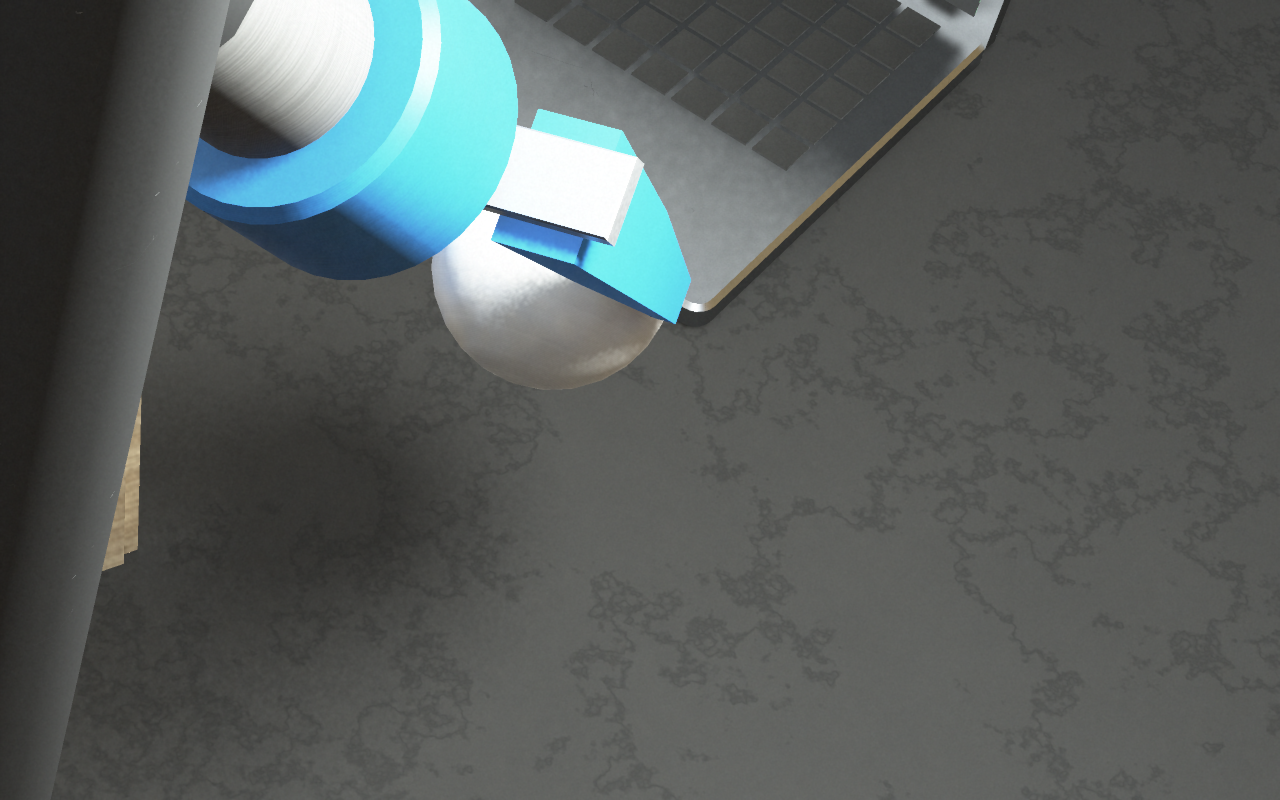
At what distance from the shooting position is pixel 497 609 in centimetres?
93.5

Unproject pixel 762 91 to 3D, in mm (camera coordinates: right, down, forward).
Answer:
(47, -119, 1094)

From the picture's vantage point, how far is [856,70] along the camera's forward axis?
111.0 cm

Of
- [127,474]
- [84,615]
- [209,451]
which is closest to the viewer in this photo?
[84,615]

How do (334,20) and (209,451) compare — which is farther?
(209,451)

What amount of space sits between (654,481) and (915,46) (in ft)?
0.805

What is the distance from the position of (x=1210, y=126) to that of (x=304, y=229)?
23.71 inches

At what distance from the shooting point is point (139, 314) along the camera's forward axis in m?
0.473

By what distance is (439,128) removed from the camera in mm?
621

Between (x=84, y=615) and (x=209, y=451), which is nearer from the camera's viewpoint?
(x=84, y=615)

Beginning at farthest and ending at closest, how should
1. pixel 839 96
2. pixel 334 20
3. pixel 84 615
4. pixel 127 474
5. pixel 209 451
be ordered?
1. pixel 839 96
2. pixel 209 451
3. pixel 127 474
4. pixel 334 20
5. pixel 84 615

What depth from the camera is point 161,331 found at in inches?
38.95

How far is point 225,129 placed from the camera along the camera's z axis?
0.598m

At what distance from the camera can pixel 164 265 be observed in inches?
18.67

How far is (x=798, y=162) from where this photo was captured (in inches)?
42.26

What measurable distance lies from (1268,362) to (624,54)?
270 millimetres

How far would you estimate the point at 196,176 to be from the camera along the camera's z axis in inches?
24.57

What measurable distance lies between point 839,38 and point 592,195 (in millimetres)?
491

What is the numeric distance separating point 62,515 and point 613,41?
2.096 feet

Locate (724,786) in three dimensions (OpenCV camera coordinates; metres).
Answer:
(0.027, 0.123, 0.904)

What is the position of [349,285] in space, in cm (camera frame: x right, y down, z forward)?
(-10.4, -4.1, 101.6)

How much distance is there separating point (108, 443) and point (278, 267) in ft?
1.749

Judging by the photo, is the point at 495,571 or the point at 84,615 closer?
the point at 84,615
